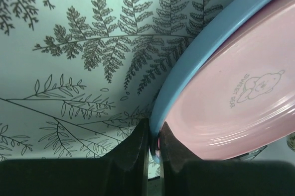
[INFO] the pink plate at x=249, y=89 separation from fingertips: 9.0 cm
